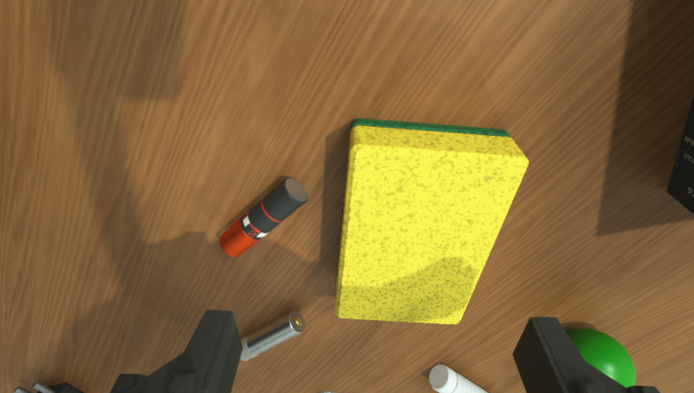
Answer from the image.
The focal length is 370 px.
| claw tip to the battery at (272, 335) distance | 118 mm. |
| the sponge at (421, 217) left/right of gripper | Right. |
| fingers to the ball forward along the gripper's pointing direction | 44 mm. |
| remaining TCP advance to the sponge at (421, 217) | 42 mm. |
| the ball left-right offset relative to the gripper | Right: 135 mm. |
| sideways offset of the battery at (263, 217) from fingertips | Left: 50 mm. |
